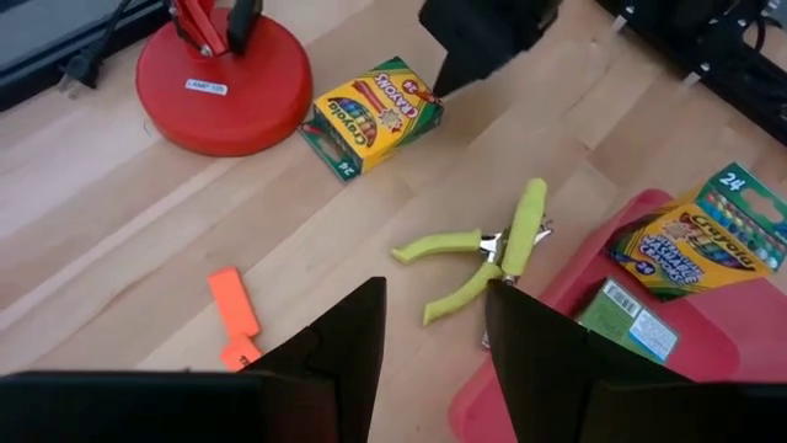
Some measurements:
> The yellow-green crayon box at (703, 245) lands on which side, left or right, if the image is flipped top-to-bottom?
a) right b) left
a
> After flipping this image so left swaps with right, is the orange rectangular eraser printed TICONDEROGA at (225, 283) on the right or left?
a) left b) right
b
